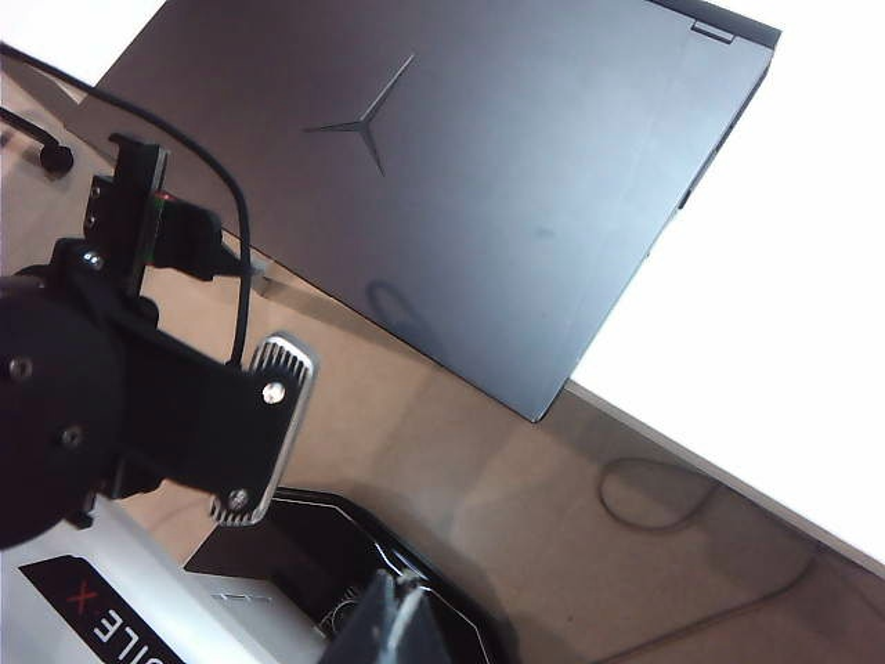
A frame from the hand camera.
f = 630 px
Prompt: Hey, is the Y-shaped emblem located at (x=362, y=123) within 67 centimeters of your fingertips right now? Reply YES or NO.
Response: YES

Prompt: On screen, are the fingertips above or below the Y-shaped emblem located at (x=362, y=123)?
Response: below

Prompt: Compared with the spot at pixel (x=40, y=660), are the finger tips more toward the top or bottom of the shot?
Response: top

